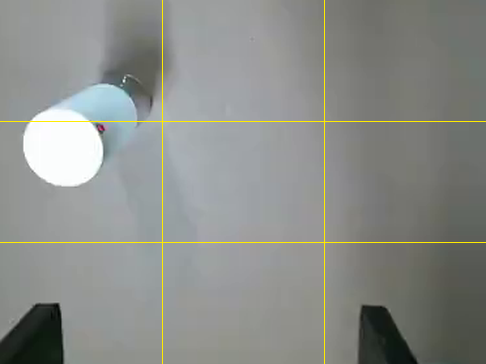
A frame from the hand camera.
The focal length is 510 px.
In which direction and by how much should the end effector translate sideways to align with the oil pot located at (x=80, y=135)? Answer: left by 0.110 meters
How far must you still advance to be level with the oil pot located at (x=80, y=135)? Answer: about 0.210 meters
